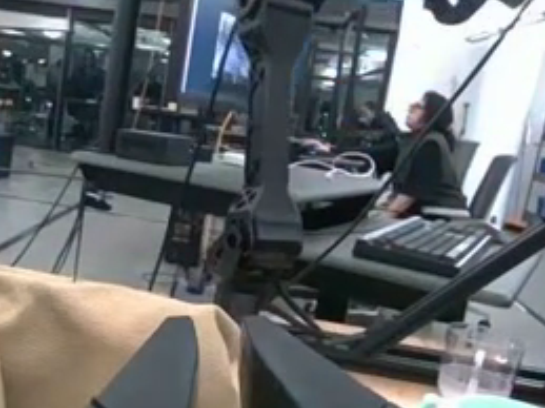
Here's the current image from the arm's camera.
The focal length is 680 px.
As seen in the photo, which lies farther from the camera: point (32, 57) or point (255, 396)?
Point (32, 57)
Find the distance between point (11, 28) and the camera.
492 centimetres
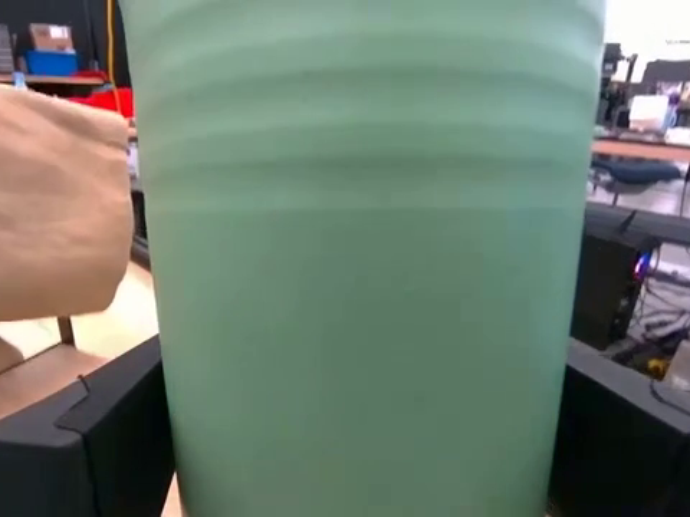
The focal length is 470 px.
As seen in the photo, which lies farther from the camera: point (98, 402) or point (661, 78)?
Point (661, 78)
Find the distance between point (534, 415) and the camera.
7 centimetres
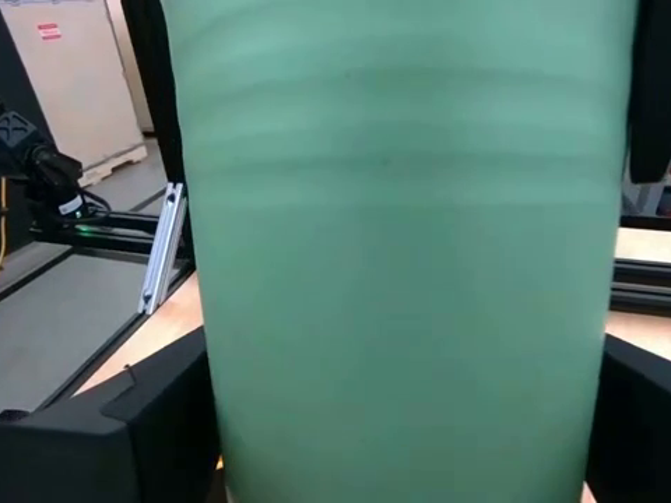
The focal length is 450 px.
As seen in the photo, which lies farther from the camera: point (66, 165) or point (10, 69)?
Point (10, 69)
Find the distance between point (228, 215) and the camera.
7 centimetres
